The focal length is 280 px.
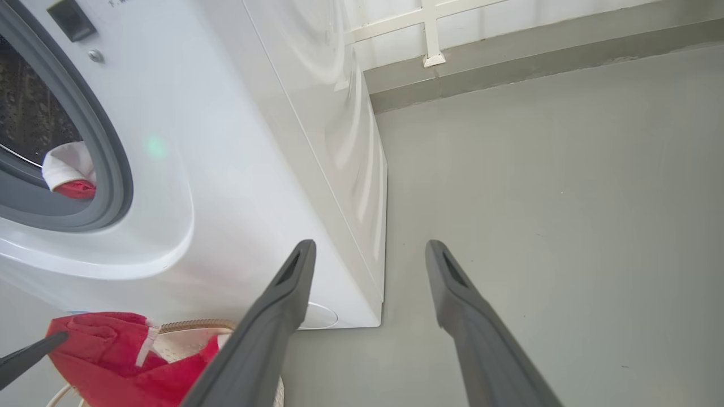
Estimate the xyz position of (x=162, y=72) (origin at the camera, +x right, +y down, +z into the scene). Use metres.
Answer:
(-0.120, -0.079, 0.164)

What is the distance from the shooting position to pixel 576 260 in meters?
0.410

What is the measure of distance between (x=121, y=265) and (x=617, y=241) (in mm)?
710

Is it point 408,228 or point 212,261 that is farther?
point 408,228

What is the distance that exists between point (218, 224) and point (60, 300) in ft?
1.463

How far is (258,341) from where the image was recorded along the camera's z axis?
0.065m

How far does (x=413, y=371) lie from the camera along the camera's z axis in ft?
1.227

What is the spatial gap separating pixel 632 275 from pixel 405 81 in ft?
2.443

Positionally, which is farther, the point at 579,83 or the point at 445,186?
the point at 579,83

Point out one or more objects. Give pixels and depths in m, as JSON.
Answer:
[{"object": "grey gasket", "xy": [112, 169], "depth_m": 0.245}]

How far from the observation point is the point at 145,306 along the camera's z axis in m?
0.427

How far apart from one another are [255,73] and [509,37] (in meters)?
1.002

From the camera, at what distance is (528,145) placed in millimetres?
611

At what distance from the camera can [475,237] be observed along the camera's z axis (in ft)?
1.612

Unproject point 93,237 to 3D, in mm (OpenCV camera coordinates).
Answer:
(-332, 43, 333)

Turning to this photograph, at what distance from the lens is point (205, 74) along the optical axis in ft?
0.537

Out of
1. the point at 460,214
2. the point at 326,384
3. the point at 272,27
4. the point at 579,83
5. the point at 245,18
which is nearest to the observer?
the point at 245,18

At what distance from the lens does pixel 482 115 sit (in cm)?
74.3
